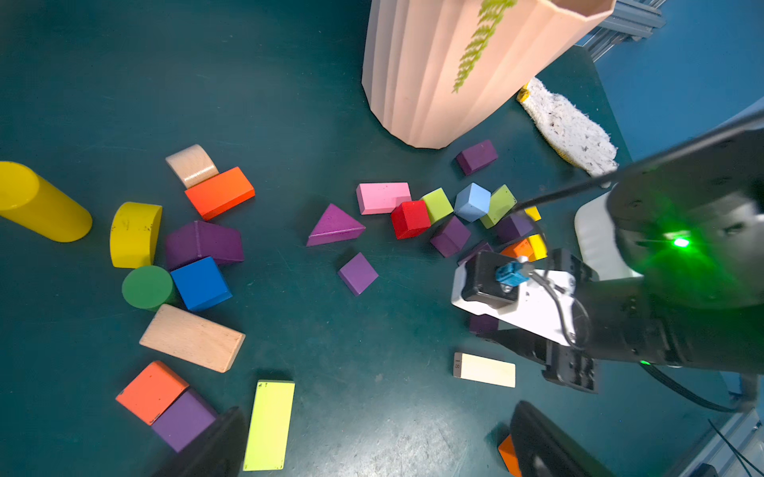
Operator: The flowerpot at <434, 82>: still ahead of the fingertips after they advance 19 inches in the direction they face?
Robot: no
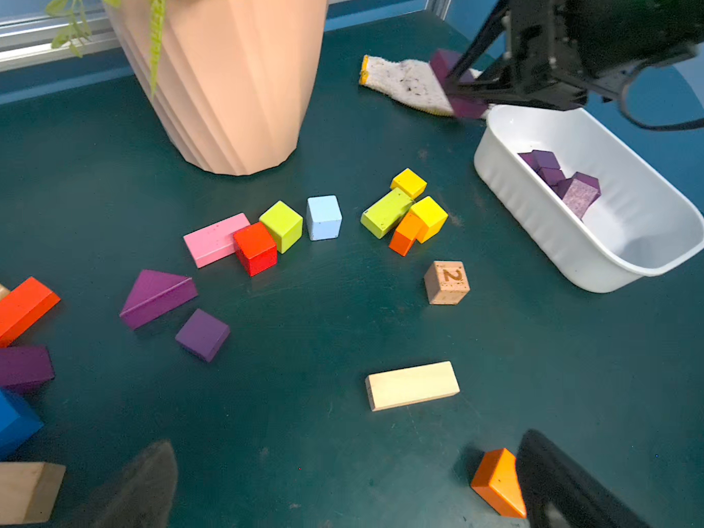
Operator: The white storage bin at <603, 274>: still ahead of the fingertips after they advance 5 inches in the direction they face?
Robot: yes
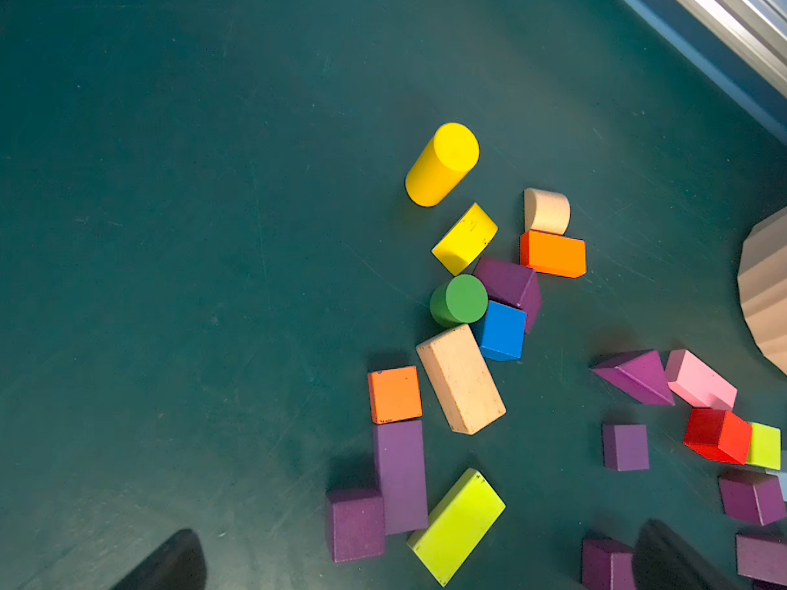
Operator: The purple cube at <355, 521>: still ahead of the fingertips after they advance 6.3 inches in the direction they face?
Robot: no
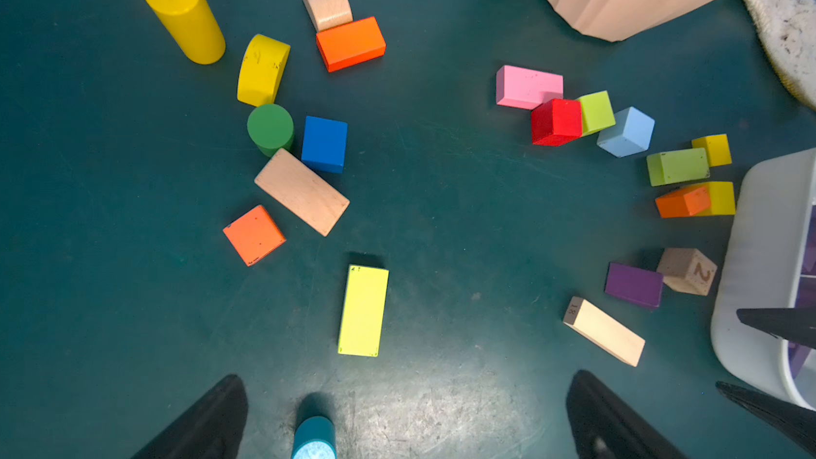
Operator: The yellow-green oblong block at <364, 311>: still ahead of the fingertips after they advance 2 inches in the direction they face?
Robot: yes
